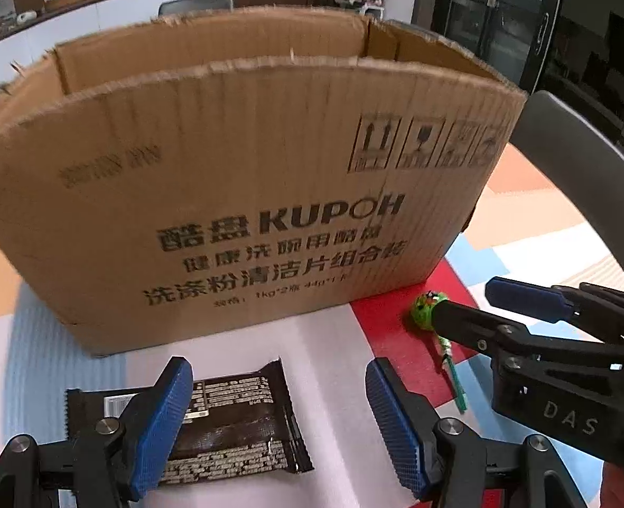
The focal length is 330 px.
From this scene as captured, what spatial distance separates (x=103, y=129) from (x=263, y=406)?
0.437 feet

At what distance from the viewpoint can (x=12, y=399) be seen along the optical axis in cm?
12.2

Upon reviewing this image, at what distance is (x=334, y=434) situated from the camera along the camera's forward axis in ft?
0.49

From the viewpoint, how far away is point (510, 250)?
26.4 cm

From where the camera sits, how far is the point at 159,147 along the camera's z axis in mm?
81

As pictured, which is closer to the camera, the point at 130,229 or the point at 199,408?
the point at 130,229

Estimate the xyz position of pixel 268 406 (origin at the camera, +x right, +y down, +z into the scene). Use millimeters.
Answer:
(-20, 73, 142)

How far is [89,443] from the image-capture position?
5.7 cm

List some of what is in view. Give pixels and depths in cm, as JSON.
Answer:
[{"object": "patchwork-coloured tabletop", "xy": [325, 343], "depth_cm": 18.3}, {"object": "dark brown foil-wrapped snack bar", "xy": [225, 423], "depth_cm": 13.3}]

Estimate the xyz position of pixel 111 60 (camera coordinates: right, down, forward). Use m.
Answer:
(-0.123, -0.128, 0.152)

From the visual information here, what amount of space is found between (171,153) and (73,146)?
0.03m

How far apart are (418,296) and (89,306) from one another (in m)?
0.18

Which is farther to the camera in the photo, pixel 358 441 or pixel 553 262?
pixel 553 262

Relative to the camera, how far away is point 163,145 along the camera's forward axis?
81 mm

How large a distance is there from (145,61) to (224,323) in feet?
0.57

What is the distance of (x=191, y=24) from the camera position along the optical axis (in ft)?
0.52

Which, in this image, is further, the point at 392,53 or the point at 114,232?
the point at 392,53

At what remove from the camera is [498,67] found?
1182 mm
